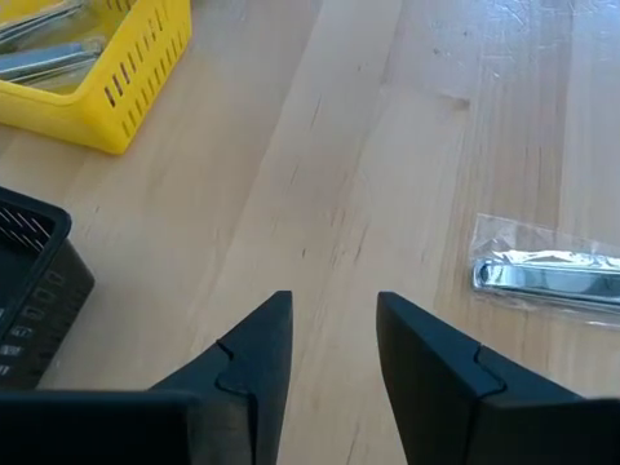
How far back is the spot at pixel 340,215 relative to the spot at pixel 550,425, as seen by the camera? 15.3 centimeters
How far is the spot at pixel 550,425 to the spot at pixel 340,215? 15.6 centimeters
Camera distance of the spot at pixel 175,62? 23.0 centimeters
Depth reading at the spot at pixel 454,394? 6.4 centimeters
